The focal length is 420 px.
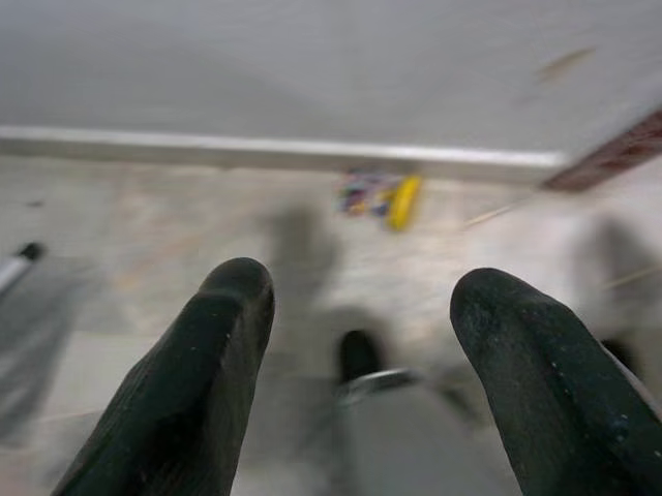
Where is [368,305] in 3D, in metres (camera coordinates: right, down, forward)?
(0.051, 0.088, 0.654)

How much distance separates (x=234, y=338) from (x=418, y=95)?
419 mm

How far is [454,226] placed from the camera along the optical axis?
0.657 meters

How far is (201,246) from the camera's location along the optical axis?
682 mm

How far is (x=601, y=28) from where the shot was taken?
12.60 inches

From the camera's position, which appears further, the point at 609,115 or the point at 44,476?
the point at 44,476

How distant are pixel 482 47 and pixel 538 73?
70 mm

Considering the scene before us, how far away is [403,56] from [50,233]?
691mm

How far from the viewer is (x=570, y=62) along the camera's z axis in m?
0.362

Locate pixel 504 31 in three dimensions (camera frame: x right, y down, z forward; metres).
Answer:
(0.133, -0.171, 0.332)

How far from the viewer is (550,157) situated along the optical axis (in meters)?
0.571

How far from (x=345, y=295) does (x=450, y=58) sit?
15.11 inches

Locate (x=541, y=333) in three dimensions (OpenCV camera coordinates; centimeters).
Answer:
(3.3, 1.4, 6.8)

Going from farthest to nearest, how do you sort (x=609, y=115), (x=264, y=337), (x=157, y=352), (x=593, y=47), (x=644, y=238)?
(x=644, y=238) > (x=609, y=115) > (x=593, y=47) > (x=264, y=337) > (x=157, y=352)

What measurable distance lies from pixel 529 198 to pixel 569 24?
368mm

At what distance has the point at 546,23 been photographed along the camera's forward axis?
0.319 meters

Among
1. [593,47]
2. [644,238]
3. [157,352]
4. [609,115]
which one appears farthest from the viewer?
[644,238]

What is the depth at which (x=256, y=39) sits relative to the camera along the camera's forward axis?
36.8 cm

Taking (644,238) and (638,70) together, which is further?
(644,238)

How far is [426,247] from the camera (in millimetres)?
656

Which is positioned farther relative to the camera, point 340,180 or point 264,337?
point 340,180

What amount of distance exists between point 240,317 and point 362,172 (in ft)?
1.984

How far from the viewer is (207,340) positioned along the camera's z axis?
0.213ft
